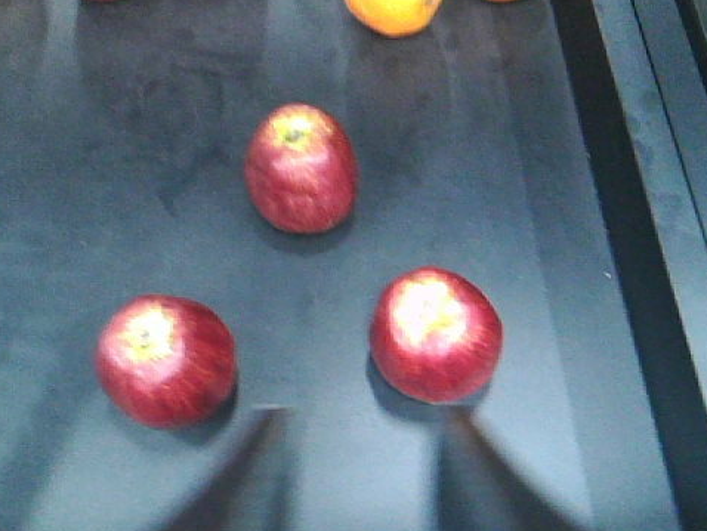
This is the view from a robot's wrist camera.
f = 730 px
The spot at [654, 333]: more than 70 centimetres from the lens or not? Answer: No
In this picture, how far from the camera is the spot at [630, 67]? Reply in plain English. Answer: The spot at [630, 67] is at a depth of 45.4 centimetres.
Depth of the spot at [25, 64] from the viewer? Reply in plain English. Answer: The depth at the spot at [25, 64] is 57.8 centimetres.
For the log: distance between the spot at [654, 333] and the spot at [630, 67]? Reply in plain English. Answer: From the spot at [654, 333] to the spot at [630, 67] it is 16.5 centimetres.
